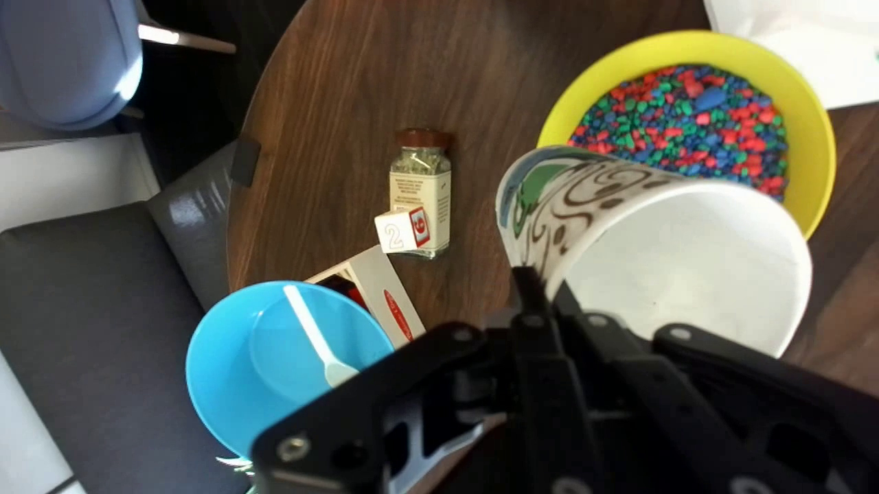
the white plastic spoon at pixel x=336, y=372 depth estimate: 0.447 metres
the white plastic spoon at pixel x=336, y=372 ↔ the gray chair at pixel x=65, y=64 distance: 1.401 metres
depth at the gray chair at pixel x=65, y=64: 1.335 metres
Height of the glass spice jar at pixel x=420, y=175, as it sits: 0.045 metres
